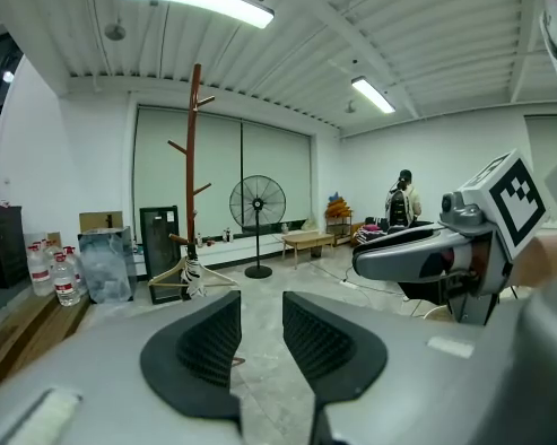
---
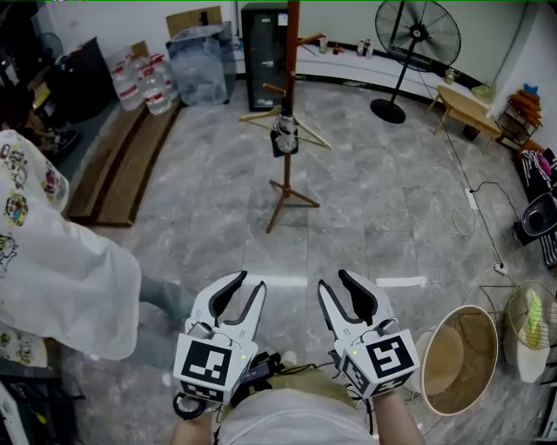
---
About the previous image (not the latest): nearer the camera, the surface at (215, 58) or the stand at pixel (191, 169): stand at pixel (191, 169)
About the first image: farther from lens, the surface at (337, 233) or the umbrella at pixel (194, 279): surface at (337, 233)
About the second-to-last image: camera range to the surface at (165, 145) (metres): 2.02
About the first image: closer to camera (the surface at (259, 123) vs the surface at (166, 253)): surface at (166, 253)
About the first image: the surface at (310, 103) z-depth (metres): 2.73
